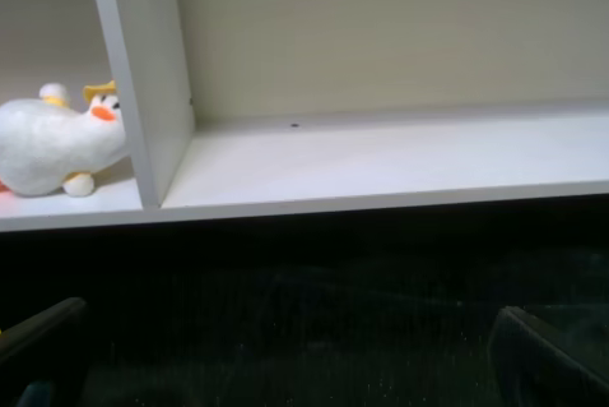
To look directly at the plush ducks, should a person sharing the camera's viewpoint turn right or left? left
After mirroring the image top-to-bottom, is the plush ducks on the right or left side? left
